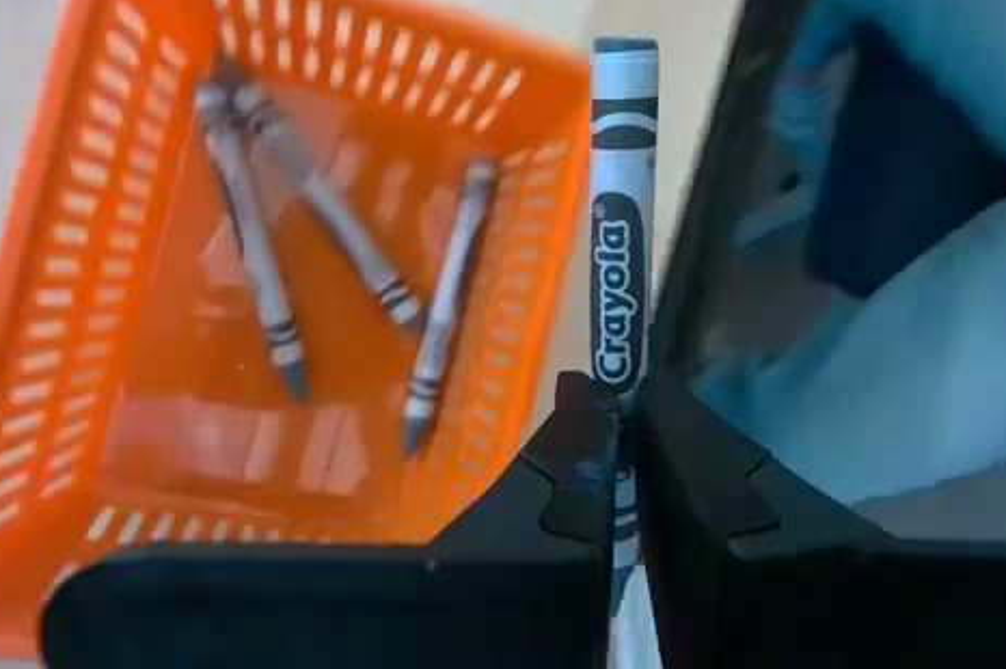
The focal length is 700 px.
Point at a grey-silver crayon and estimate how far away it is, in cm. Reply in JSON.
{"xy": [268, 128], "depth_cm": 18.8}
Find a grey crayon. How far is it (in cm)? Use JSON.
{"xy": [212, 96], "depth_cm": 18.4}
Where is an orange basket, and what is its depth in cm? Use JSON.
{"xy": [134, 439], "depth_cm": 19.0}
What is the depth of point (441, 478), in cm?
19.6
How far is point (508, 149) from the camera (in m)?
0.206
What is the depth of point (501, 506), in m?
0.064
